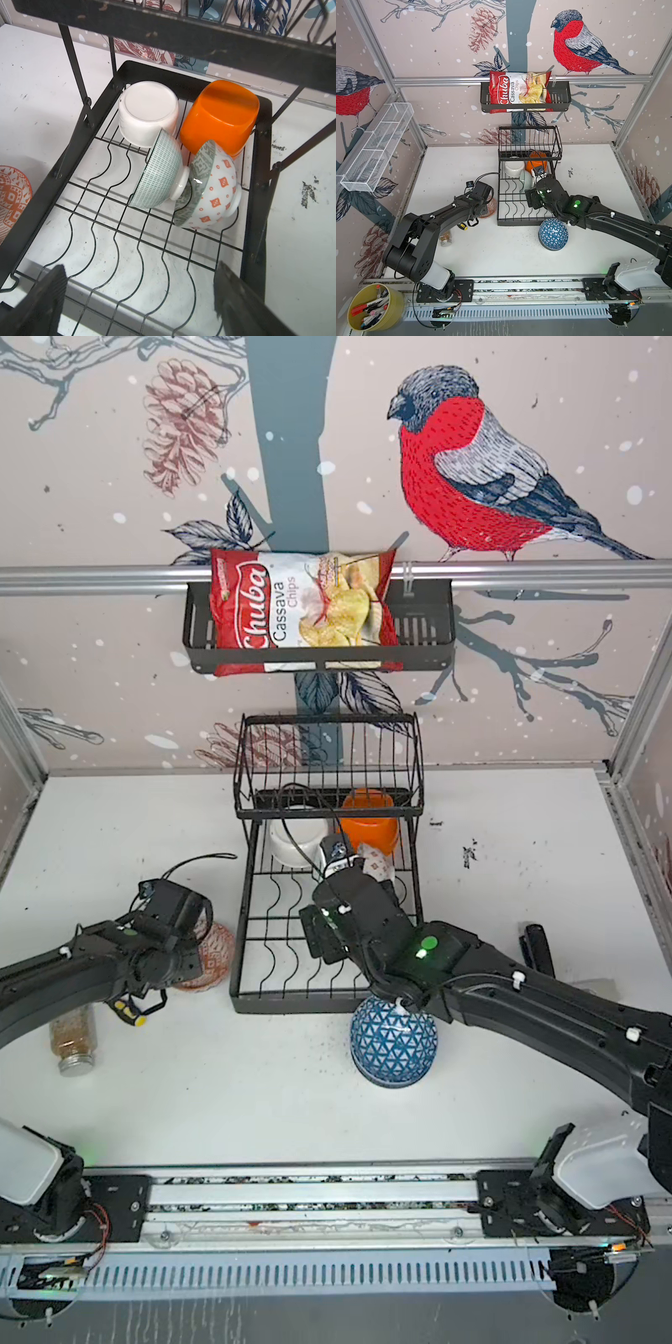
lateral correction for the dish rack located at (28, 221):
left
end effector to the dish rack located at (28, 221) axial (m):
0.126
